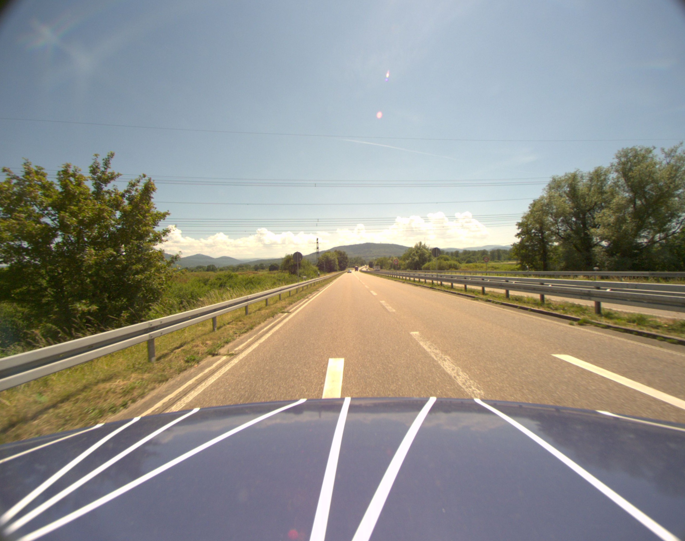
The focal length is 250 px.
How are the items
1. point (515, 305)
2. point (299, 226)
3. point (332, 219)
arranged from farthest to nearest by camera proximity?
point (299, 226) → point (332, 219) → point (515, 305)

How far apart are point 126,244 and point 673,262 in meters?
45.8

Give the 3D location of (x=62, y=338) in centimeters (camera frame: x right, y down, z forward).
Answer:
(-677, 164, 626)

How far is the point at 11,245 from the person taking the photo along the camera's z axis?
20.1 ft

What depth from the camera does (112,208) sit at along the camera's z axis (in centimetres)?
718

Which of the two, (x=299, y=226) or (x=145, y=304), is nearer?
(x=145, y=304)

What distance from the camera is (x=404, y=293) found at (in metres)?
14.2

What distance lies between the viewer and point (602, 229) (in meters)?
27.0

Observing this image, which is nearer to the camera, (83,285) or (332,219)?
(83,285)

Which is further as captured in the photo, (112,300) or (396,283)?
(396,283)

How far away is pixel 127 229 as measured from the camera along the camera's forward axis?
24.2ft

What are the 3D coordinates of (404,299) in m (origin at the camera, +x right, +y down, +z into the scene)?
(2.94, 1.35, 11.73)

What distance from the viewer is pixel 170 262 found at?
9.01 m

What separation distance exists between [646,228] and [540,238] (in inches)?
480

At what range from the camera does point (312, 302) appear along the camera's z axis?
13.0m

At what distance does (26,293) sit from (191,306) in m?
16.4

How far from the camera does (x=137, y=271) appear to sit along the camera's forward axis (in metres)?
7.57

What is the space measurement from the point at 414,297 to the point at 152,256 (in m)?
10.3

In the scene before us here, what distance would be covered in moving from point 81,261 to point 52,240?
0.73 meters

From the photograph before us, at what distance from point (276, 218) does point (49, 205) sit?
38.0m

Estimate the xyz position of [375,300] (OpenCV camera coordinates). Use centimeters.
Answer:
(156, 140, 1159)

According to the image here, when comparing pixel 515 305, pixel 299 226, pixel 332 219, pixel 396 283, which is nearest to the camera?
pixel 515 305

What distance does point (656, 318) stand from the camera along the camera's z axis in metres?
5.99
